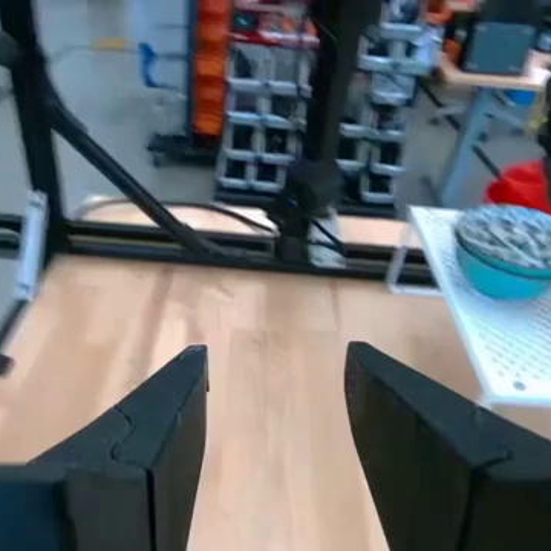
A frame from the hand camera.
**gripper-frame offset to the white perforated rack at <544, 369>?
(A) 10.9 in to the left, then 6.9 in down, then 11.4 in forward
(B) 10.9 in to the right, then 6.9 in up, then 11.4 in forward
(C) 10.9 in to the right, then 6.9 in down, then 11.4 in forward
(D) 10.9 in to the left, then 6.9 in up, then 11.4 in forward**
C

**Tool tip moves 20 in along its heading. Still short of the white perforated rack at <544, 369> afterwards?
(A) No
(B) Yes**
A

